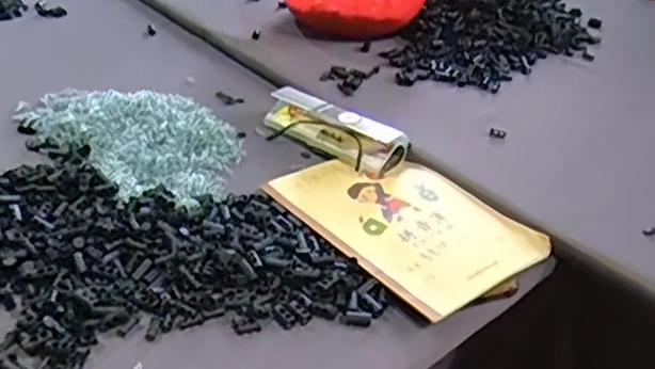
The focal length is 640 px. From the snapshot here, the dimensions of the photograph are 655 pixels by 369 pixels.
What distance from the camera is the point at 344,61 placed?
0.796 m

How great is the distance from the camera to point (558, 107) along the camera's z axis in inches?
31.12

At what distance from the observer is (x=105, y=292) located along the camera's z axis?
45.3cm

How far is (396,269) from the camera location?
1.617 feet

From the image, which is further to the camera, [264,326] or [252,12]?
[252,12]

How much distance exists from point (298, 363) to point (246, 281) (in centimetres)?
7.7

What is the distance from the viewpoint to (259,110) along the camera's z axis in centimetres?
70.6

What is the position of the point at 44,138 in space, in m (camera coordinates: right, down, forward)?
(-0.281, -0.046, 0.636)

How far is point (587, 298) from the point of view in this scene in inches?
20.02

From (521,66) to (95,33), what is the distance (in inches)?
22.98

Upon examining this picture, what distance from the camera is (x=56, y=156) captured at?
614 mm

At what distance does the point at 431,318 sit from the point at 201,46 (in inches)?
21.41

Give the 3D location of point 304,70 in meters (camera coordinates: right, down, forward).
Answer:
(-0.028, -0.137, 0.775)

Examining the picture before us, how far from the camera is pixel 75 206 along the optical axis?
528mm

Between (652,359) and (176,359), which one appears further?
(652,359)

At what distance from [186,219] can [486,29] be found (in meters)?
0.518

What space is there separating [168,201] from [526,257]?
29.5cm

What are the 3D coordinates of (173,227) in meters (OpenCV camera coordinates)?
(-0.123, 0.034, 0.510)

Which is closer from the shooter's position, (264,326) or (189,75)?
(264,326)

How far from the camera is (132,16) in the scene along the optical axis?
935 millimetres

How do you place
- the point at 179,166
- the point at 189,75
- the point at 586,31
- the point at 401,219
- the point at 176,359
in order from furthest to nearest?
1. the point at 586,31
2. the point at 189,75
3. the point at 179,166
4. the point at 401,219
5. the point at 176,359

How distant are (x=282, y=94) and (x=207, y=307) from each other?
11.35 inches

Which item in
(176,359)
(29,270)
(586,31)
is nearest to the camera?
(176,359)
